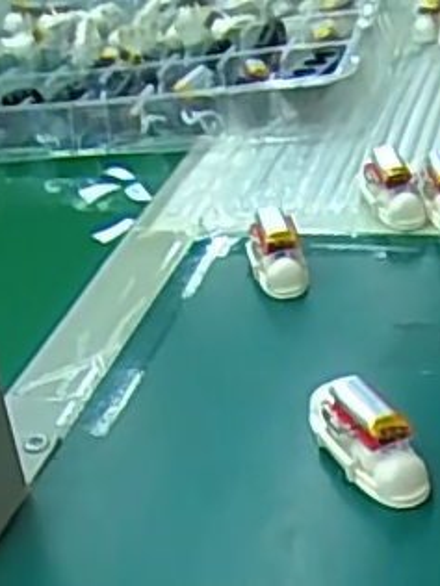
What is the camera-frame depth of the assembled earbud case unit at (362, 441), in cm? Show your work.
Edges: (320, 384), (424, 503)
Actual size parallel to the image plane ≈ 5.6 cm
Size in pixels = √((424 − 320)² + (503 − 384)²) = 158 px
Focal length ≈ 1060 px
Depth = focal length × actual size ÷ size in pixels = 1060 × 5.6 ÷ 158 = 37.6 cm
